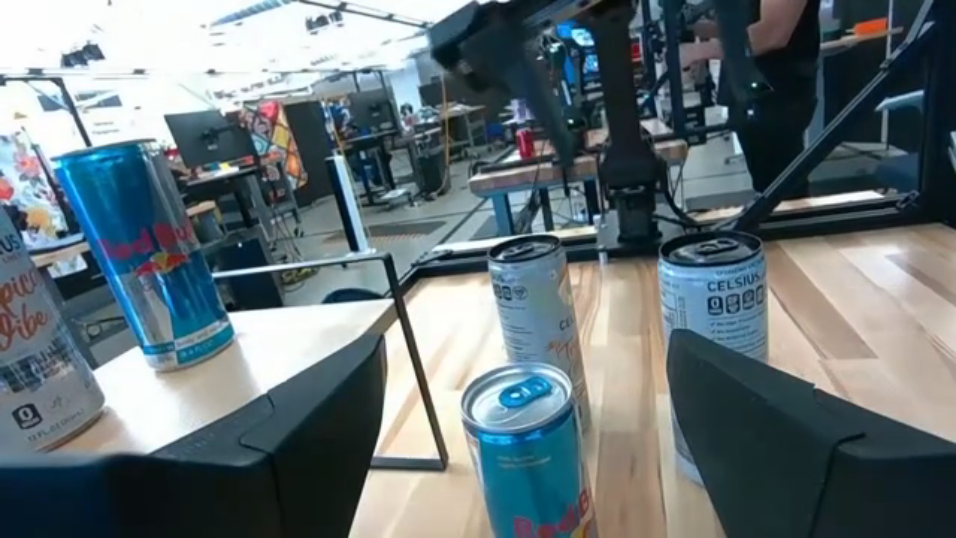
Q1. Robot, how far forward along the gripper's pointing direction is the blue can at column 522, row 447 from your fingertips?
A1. The blue can at column 522, row 447: 7 centimeters.

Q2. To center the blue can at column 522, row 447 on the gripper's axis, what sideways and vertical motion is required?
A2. Go 1 centimeter to the right and 8 centimeters down.

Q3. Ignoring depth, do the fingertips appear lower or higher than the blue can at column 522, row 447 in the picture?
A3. The fingertips are higher in the picture.

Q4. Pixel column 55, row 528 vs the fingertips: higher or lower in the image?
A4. In the image, pixel column 55, row 528 appears lower than the fingertips.

